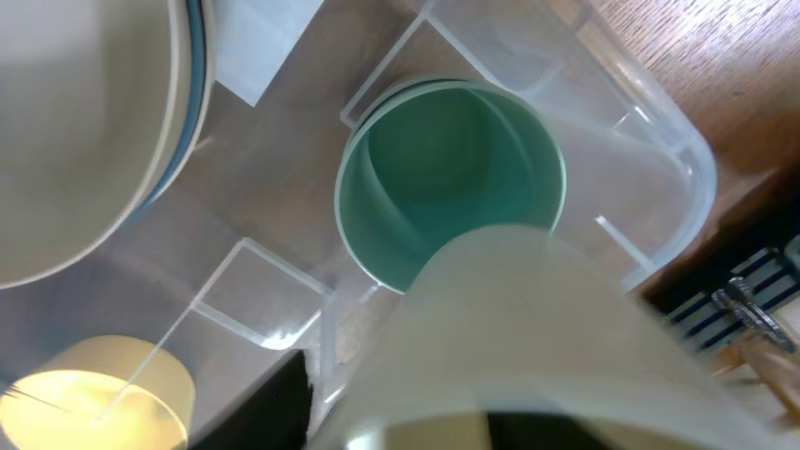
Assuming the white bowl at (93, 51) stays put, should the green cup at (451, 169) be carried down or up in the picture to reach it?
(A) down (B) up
B
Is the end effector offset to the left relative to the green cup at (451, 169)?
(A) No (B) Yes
B
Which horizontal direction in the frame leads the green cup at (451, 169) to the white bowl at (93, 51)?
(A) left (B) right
A
